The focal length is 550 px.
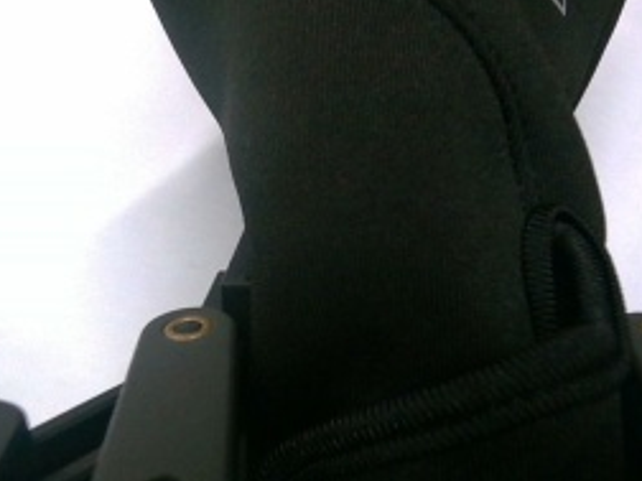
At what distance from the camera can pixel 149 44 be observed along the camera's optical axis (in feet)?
0.630

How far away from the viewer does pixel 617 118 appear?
0.560 ft

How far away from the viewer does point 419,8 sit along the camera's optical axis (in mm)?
74

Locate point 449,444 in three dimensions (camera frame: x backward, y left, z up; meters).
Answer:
(-0.065, -0.016, -0.024)

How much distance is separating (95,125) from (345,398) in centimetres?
14.5

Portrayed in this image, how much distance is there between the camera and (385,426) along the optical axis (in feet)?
0.219

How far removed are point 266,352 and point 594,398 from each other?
1.68 inches

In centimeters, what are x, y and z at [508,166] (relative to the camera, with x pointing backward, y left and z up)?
(-7.2, -2.5, 1.0)

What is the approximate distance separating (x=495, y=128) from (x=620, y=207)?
0.366ft

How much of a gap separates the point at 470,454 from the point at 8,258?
153 mm

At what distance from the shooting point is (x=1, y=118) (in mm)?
186

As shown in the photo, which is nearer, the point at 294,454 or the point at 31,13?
the point at 294,454

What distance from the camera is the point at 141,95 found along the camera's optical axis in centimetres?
18.5

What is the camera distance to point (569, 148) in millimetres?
76

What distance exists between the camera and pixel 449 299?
0.226ft

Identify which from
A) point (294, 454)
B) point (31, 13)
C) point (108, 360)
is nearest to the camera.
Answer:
point (294, 454)

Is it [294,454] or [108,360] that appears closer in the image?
[294,454]

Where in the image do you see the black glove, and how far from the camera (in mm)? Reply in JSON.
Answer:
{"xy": [393, 207], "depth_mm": 71}
